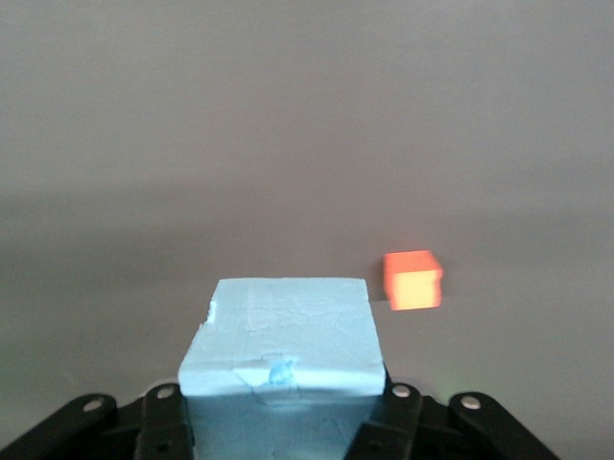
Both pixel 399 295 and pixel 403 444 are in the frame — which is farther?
pixel 399 295

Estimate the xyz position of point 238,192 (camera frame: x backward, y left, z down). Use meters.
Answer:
(-0.524, 0.100, -0.055)

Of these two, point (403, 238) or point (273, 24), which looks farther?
point (403, 238)

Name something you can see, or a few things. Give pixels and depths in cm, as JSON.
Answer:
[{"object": "orange block", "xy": [413, 280], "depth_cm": 52.3}, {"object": "blue block", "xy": [286, 335], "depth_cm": 12.6}]

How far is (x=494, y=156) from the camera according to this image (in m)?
0.514

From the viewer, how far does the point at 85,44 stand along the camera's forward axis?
1.459ft

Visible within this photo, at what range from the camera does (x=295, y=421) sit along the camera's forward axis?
11.5 centimetres

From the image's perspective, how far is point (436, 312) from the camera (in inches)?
24.30

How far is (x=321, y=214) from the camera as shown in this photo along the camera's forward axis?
541 millimetres

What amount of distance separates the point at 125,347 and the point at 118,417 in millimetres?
589

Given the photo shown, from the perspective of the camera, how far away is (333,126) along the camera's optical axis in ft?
1.615

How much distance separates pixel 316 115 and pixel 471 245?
1.012ft

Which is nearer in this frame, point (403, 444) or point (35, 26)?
point (403, 444)

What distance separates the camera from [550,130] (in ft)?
1.644

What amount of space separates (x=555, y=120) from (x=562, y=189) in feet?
0.340

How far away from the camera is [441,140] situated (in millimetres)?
503

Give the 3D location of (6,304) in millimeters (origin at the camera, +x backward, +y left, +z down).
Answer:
(-583, 481, 116)

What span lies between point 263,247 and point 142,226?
178 millimetres
